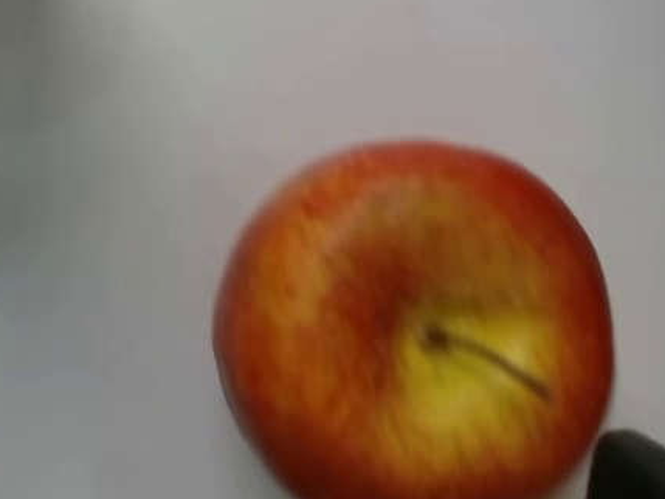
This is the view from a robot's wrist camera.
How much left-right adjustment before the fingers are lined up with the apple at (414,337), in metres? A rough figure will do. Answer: right: 0.03 metres
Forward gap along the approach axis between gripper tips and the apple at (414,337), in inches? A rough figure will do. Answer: 2 inches
